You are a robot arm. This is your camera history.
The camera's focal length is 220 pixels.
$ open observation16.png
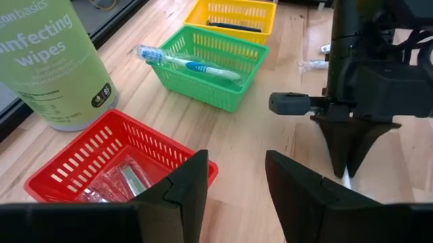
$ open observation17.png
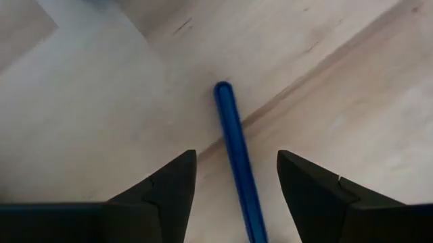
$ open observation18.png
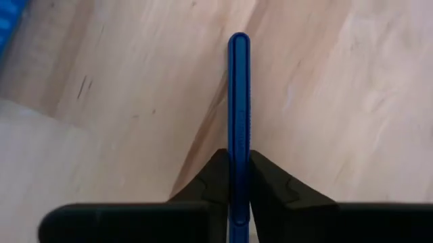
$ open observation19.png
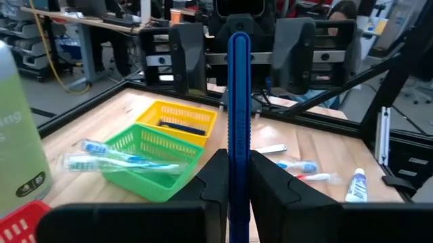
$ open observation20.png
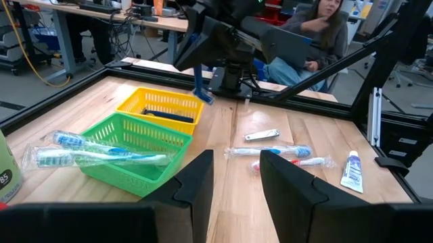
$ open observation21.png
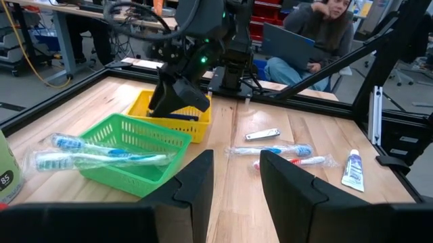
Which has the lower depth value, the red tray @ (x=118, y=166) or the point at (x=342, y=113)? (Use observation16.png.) The closer one is the point at (x=342, y=113).
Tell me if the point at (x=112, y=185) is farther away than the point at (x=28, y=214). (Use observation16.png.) Yep.
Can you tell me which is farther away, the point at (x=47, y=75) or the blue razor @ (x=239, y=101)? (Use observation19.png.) The point at (x=47, y=75) is deeper.
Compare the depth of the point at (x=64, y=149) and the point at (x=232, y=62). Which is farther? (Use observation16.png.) The point at (x=232, y=62), I'd say.
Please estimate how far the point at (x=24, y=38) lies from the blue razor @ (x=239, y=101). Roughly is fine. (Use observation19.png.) approx 337 cm
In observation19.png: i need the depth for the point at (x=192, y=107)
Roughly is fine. Estimated at 52 cm.
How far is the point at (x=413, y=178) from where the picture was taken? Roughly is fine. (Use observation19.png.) About 62 cm from the camera.
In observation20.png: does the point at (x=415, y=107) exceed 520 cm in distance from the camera Nope.
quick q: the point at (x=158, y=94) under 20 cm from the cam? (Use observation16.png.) Nope.
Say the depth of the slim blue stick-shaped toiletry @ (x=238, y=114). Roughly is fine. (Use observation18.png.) Its depth is about 9 cm.
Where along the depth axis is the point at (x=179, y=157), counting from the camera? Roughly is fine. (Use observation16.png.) 24 cm.
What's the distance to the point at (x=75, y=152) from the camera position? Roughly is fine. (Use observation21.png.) It's about 28 cm away.
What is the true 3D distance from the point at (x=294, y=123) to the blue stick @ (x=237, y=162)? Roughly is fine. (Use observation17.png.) Roughly 4 cm.
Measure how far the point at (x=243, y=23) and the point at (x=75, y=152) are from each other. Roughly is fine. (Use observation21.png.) approx 43 cm
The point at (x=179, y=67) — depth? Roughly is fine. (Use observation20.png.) Depth: 29 cm.
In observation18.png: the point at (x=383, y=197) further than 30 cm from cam Nope.
